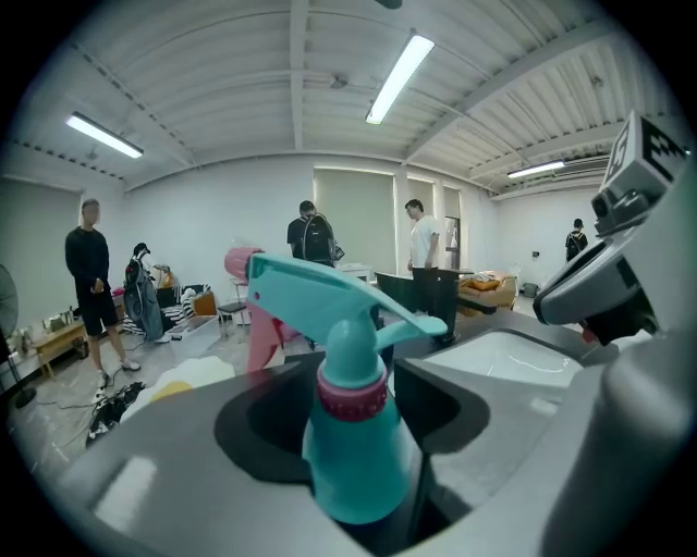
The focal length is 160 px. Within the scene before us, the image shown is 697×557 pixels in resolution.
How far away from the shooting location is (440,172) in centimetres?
285.4

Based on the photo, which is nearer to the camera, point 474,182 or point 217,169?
point 217,169

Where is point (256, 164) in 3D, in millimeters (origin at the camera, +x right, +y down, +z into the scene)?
(-1513, -1874, 2115)

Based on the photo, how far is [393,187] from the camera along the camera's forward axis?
111.65 inches

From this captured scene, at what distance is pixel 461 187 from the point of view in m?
3.069

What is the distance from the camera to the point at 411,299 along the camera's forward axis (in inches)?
92.30

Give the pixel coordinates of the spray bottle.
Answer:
(355,462)

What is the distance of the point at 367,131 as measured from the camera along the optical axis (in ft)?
6.325

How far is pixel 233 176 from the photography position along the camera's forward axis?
2.049 meters

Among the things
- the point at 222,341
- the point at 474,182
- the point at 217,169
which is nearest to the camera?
the point at 222,341

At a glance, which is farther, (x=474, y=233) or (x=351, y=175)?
(x=474, y=233)

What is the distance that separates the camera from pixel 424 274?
82.30 inches

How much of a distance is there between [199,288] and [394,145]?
3962 mm

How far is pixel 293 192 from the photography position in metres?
2.364

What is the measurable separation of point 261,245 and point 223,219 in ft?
2.537

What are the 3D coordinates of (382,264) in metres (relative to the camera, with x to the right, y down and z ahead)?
(0.608, -0.289, 3.013)

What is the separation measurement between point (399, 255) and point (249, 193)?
277.5cm

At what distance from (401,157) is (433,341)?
10.500ft
